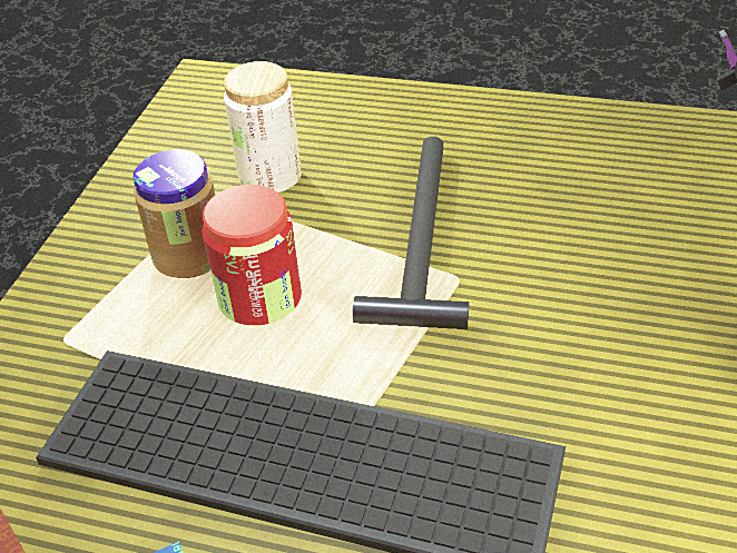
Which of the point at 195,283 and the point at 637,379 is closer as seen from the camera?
the point at 637,379

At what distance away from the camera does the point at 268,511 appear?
0.773 meters

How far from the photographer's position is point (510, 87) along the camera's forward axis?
2.577 m

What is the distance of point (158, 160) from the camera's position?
960mm

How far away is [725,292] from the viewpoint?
0.950 metres

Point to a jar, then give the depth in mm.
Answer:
[174, 210], 933 mm

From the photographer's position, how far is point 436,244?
102.3cm

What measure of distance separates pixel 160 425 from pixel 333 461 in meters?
0.158

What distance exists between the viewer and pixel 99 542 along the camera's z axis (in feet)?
2.549

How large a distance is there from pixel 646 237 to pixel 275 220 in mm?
399

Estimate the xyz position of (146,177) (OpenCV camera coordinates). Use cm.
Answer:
(-21.7, -9.7, 94.1)

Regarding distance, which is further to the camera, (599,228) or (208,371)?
(599,228)

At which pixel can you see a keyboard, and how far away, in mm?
[314,464], 801 mm

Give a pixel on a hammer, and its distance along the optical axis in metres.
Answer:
(416,263), 0.963 metres

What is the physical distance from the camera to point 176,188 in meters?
0.925

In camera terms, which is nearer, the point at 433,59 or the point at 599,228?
the point at 599,228

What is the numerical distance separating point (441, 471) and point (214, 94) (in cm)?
67.0

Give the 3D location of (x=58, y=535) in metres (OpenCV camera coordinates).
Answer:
(-0.254, 0.213, 0.783)

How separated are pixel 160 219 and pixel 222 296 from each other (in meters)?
0.098

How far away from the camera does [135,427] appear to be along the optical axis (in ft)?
2.750
